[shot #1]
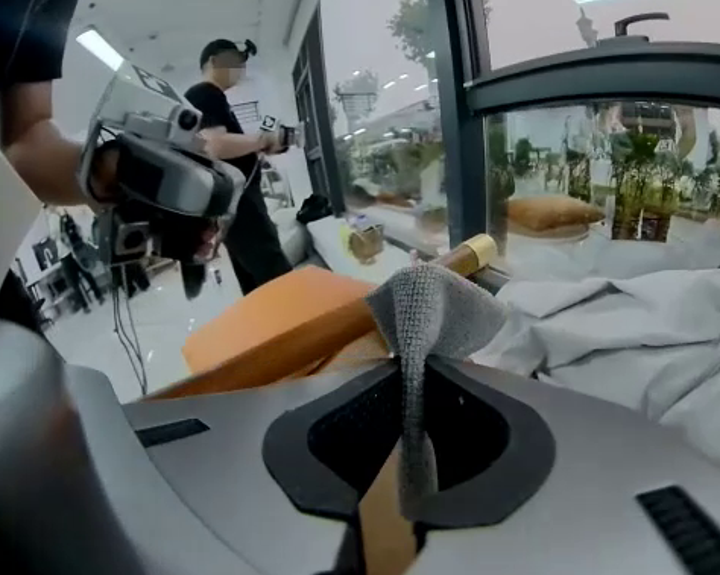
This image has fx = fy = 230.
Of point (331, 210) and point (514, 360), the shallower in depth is point (514, 360).
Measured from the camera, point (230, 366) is 19.5 in away.
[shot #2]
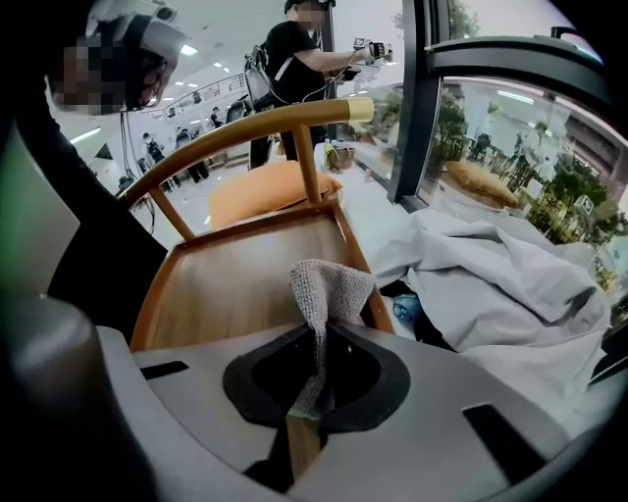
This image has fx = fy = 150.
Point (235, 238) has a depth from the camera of 8.0 in.
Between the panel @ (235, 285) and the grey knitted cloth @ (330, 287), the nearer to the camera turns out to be the grey knitted cloth.
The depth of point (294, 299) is 5.2 in.
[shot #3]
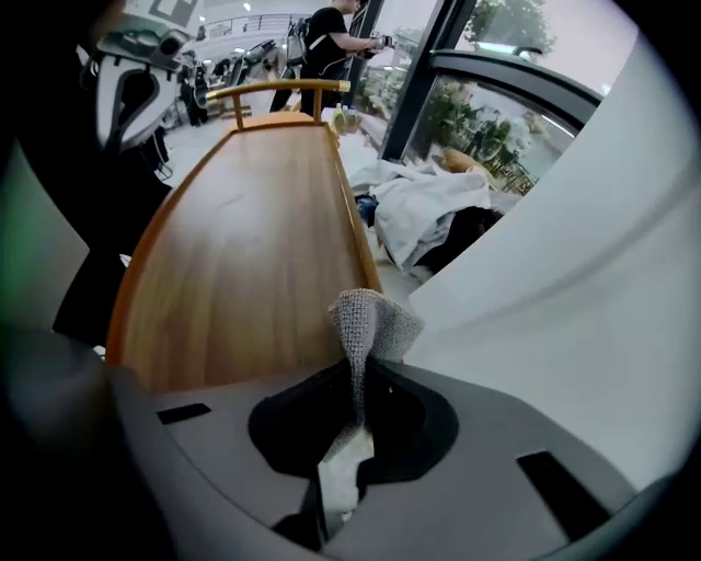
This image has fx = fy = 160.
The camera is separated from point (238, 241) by 6.3 in.
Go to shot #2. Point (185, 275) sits 6.7 in from the camera.
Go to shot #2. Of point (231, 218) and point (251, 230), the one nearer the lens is point (251, 230).
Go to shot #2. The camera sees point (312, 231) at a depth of 7.4 in.
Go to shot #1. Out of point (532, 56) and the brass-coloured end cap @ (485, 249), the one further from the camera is point (532, 56).
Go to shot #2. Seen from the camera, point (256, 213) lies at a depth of 18.6 in.
